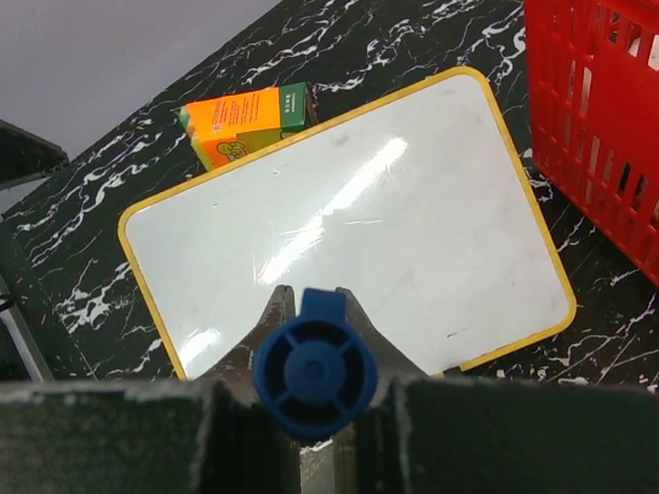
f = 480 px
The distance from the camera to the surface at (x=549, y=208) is 43.9 centimeters.
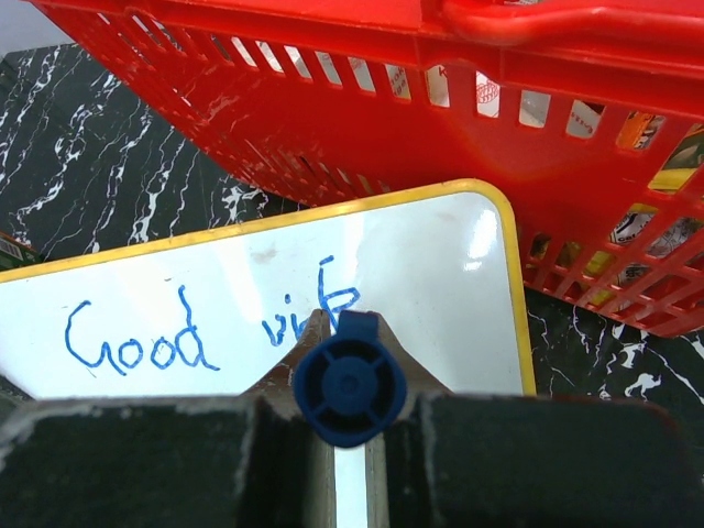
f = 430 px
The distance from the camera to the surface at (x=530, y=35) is 9.3 centimeters.
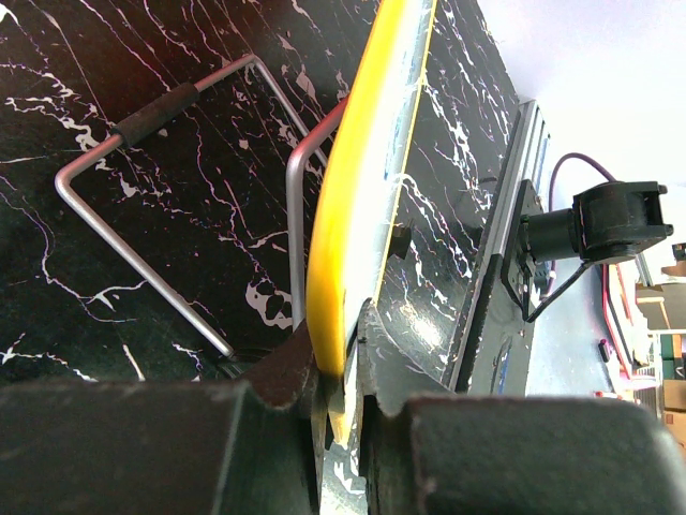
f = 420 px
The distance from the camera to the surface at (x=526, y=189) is 56.0 centimeters.
